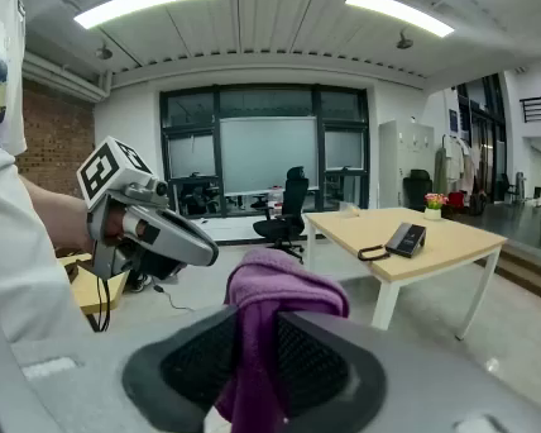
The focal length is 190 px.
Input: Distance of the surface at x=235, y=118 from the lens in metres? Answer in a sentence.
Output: The z-distance from the camera to the surface at x=235, y=118 is 2.76 m.
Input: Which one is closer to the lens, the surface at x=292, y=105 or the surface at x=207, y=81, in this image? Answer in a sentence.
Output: Of the two, the surface at x=292, y=105 and the surface at x=207, y=81, the one nearest the camera is the surface at x=207, y=81.
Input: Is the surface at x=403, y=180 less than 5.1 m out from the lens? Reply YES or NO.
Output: YES.
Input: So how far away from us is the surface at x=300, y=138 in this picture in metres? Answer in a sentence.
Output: Judging by eye, the surface at x=300, y=138 is 2.95 m from the camera.
